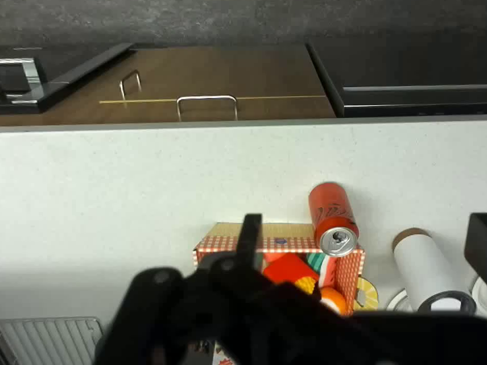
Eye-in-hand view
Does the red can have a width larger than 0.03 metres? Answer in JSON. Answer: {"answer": true}
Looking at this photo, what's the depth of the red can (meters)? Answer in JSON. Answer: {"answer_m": 0.535}
